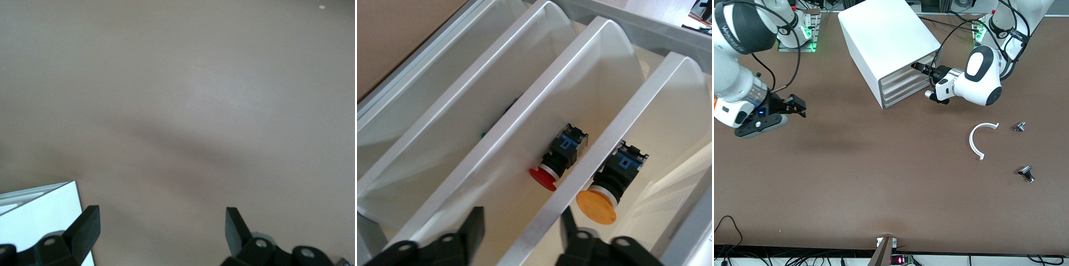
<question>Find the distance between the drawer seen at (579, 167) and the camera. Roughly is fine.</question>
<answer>14 centimetres</answer>
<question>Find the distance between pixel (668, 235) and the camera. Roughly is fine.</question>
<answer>12 centimetres</answer>
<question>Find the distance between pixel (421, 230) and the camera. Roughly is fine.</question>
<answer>15 centimetres</answer>
